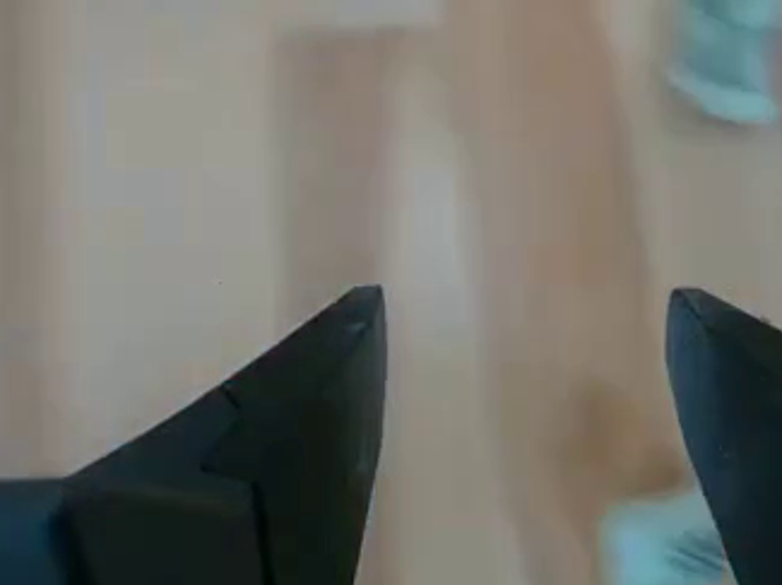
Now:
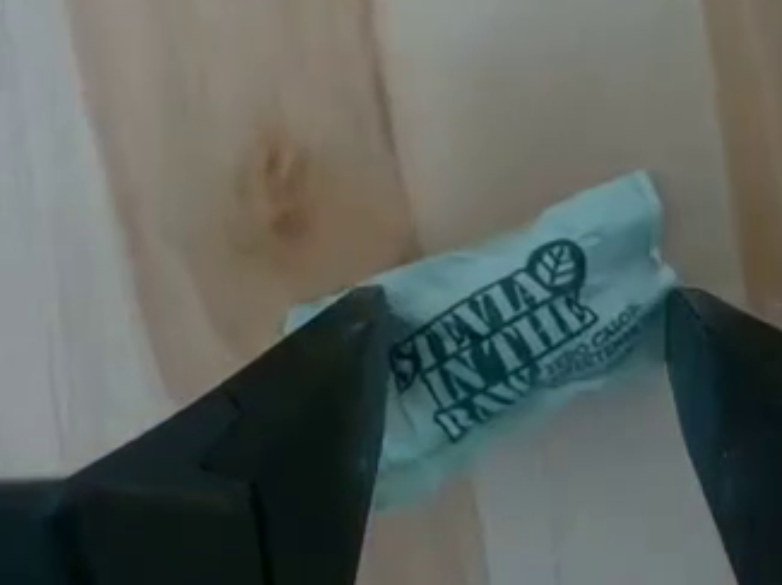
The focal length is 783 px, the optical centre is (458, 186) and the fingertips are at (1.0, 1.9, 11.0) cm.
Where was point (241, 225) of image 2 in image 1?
[577, 443]
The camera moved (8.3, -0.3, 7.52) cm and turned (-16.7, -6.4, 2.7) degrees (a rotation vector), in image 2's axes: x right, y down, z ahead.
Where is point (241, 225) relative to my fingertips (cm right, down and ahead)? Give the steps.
In image 1: (577, 443)
Lens distortion: small
Corrected for the turn = (577, 443) rotated by (16.7, 6.4, -2.7) degrees = (667, 201)
Shift in x = 667 - 241 = 426 px
Pixels from centre = 667 - 458 = 209 px
Depth = (focal length · move right - pixels from centre · move ahead) / shift = (783 · 8.3 - 209 · 7.52) / 426 = (6498.9 - 1571.68) / 426 = 4927.22 / 426 = 11.6 cm
Right of the camera = (x - centre x) · depth / focal length = (241 - 458) · 11.6 / 783 = -3.2 cm
Down from the camera = (y - centre y) · depth / focal length = (225 - 186) · 11.6 / 783 = 0.6 cm
From the fingertips = (right, down, depth) - fingertips = (-3.2, 0.6, 11.6) - (1.0, 1.9, 11.0) = (-4.2, -1.3, 0.6) cm
Between the fingers? maybe
